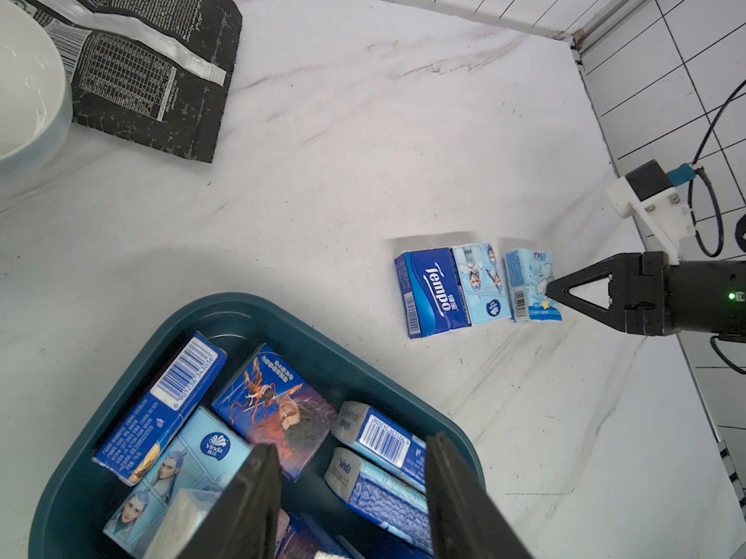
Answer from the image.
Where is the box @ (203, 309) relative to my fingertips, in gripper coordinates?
Left by 8.3 centimeters, down by 3.4 centimeters, forward by 11.1 centimeters.
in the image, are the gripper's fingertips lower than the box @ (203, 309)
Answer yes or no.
Yes.
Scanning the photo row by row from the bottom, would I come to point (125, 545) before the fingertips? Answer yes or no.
Yes.
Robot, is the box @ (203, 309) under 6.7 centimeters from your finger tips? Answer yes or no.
No.
